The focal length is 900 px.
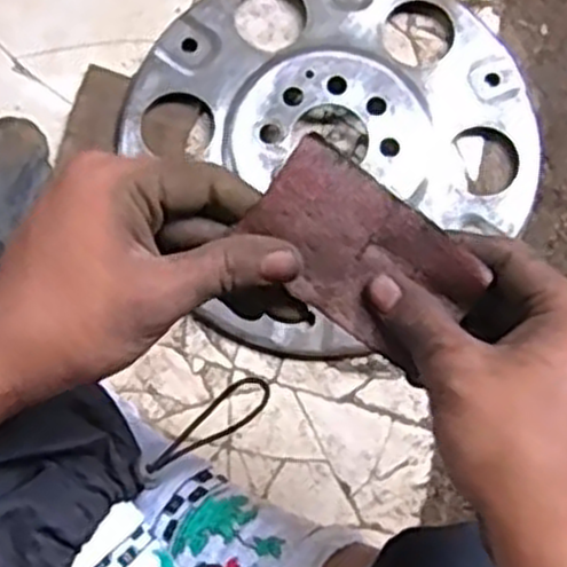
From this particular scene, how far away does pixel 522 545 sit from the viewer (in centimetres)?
30.0

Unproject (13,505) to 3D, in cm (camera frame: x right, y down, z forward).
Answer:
(-11.4, 9.4, 39.3)

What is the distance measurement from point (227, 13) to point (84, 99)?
11.1 cm

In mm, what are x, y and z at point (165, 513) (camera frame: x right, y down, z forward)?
(-61, 121, 479)

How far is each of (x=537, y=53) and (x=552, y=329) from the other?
32.4 centimetres

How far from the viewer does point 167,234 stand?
14.60 inches

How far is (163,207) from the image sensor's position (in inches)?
14.10

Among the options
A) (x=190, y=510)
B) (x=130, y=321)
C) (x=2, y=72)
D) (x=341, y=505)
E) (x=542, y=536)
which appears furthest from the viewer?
(x=2, y=72)

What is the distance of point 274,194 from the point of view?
36.5 centimetres

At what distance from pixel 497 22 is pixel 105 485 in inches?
15.49

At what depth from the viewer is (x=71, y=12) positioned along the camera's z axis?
24.71 inches

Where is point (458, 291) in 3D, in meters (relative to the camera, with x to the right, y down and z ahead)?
(0.074, 0.003, 0.374)

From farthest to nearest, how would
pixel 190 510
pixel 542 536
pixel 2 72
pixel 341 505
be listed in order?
pixel 2 72 → pixel 341 505 → pixel 190 510 → pixel 542 536

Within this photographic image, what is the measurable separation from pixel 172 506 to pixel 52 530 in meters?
0.089

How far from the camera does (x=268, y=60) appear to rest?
597 mm

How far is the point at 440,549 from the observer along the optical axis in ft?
1.378

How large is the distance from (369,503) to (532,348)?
23.9cm

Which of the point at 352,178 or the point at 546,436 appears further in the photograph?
the point at 352,178

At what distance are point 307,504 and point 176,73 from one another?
28.8cm

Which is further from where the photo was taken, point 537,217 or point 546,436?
point 537,217

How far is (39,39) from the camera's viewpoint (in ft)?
2.049

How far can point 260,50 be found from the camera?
60.2 centimetres
